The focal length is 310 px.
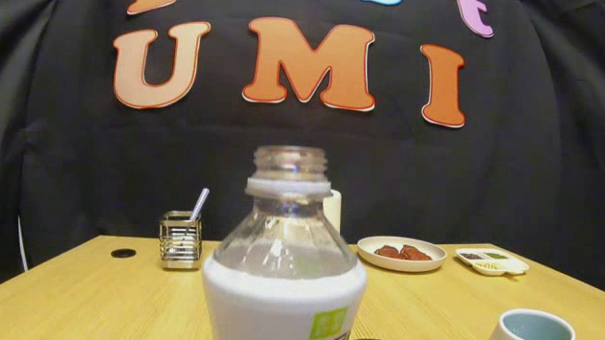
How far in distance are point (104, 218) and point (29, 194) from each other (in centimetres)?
25.4

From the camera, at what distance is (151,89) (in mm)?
745

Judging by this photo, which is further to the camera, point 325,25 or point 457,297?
point 325,25

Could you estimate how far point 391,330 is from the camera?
0.962ft

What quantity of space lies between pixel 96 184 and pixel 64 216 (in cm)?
14.4

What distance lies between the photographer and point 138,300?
0.325 metres

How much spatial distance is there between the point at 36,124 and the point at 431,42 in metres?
1.197

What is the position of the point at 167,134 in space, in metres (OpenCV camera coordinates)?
(-0.337, -0.115, 0.743)

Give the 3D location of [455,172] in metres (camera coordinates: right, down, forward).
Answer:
(0.440, -0.009, 0.835)

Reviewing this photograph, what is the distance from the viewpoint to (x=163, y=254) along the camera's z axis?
44.7cm

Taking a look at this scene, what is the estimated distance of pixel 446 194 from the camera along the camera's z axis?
82.8cm

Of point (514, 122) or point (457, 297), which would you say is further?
point (514, 122)

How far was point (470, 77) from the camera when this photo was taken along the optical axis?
2.856ft

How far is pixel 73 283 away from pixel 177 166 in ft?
1.474

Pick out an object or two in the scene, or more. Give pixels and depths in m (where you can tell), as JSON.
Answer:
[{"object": "straw", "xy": [199, 205], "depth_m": 0.540}, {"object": "small dish", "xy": [490, 261], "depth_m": 0.556}, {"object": "clear uncapped bottle", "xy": [281, 322]}, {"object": "wooden table", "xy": [70, 322], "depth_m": 0.237}]

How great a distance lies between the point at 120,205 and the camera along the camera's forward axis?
2.380 feet

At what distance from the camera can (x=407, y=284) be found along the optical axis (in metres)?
0.436

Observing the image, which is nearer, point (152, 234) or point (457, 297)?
point (457, 297)
